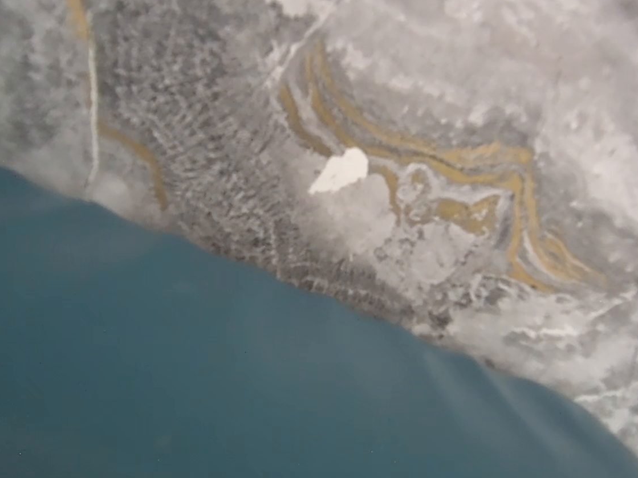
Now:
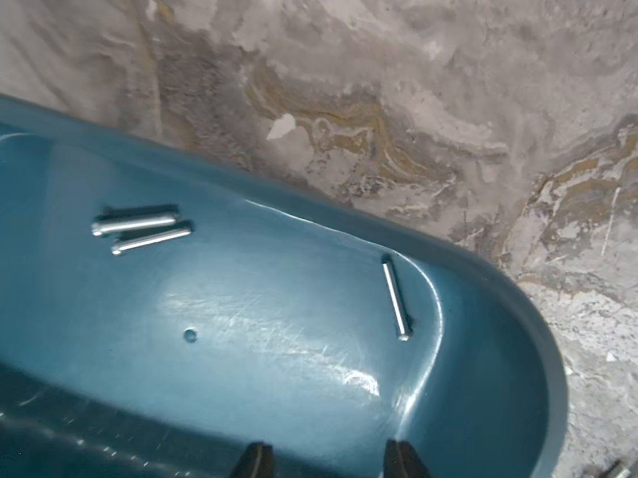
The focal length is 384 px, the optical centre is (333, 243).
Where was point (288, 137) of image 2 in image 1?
[351, 191]
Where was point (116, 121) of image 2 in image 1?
[6, 124]
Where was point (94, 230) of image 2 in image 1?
moved
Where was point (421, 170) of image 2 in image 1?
[581, 273]
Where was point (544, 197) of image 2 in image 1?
out of view
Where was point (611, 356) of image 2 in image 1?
out of view
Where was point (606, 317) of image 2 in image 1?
out of view
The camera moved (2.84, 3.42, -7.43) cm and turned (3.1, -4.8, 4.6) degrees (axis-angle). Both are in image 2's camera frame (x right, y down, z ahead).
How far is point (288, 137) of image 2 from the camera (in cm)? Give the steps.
In image 1: (351, 191)
Lens distortion: small
With the camera's turn undone = (351, 191) rotated by (-3.1, 4.8, -4.6) degrees = (380, 209)
Shift in x = 380 − 288 = 92 px
Pixels from centre = 380 − 333 = 47 px
Depth = (focal length × move right − pixels from centre × move ahead) / shift = (384 × 2.84 − 47 × (-7.43)) / 92 = (1090.56 − (-349.21)) / 92 = 1439.77 / 92 = 15.6 cm
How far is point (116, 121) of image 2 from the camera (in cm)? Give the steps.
In image 1: (6, 124)
Lens distortion: small, but non-square pixels can throw off triangulation
Depth ≈ 15.8 cm
